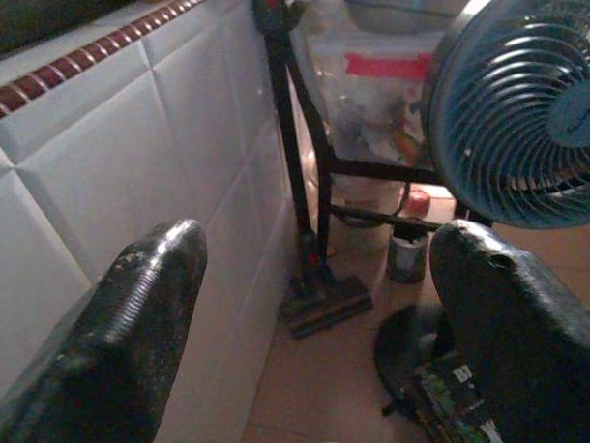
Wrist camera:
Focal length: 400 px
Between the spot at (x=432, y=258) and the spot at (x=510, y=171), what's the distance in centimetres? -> 35.2 centimetres
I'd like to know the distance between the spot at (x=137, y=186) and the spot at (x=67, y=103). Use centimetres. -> 11.1 centimetres
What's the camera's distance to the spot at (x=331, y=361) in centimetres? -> 88.8 centimetres
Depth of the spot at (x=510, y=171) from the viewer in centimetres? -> 40.1 centimetres
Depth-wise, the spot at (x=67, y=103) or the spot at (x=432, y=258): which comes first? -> The spot at (x=432, y=258)
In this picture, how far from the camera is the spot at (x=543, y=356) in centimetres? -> 6.1 centimetres
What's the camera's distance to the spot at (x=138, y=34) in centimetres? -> 38.9 centimetres
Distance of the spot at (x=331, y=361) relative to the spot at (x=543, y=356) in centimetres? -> 87.8 centimetres
